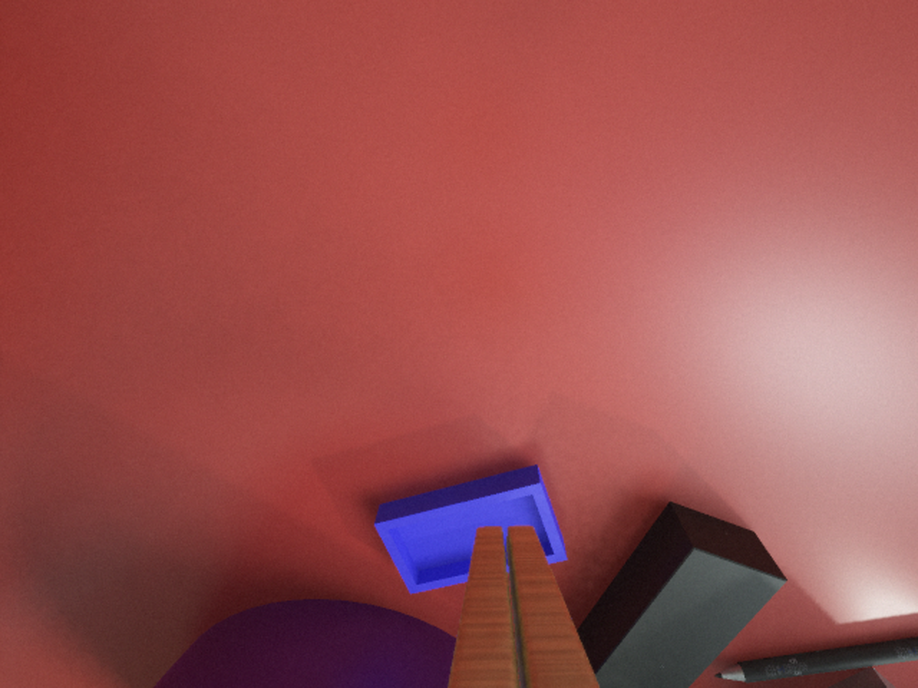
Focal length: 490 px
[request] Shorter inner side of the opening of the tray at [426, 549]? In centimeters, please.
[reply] Approximately 3.4 cm.
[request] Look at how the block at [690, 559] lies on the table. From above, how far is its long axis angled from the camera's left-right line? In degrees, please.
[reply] Approximately 69 deg.
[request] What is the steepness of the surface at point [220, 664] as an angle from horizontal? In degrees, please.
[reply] Approximately 80 deg.
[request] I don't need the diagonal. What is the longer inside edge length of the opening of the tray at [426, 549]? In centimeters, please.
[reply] Approximately 6.5 cm.
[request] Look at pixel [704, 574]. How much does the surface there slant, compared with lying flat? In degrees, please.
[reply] Approximately 0 deg.
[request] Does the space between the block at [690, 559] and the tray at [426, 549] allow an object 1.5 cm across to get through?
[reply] Yes.
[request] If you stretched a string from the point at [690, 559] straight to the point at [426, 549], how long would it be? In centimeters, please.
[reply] Approximately 11.2 cm.
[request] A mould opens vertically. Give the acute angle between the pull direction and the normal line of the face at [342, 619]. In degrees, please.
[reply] Approximately 76 deg.
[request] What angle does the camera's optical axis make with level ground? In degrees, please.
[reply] Approximately 67 deg.
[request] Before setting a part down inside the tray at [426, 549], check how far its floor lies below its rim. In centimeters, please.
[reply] Approximately 0.8 cm.
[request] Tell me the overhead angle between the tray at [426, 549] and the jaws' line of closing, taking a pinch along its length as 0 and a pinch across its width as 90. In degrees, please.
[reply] Approximately 18 deg.
